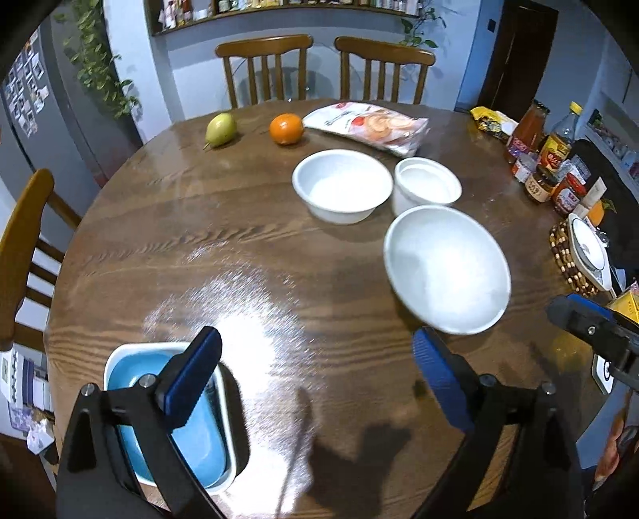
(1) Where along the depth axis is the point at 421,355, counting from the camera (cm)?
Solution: Roughly 10.1 centimeters.
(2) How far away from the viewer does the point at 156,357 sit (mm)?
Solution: Roughly 172 millimeters.
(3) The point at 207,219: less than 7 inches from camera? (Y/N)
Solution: N.
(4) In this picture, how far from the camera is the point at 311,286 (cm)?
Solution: Roughly 25.0 centimeters.
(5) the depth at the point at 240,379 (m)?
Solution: Roughly 0.197 meters.
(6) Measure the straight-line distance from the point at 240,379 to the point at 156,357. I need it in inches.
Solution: Roughly 3.2 inches.
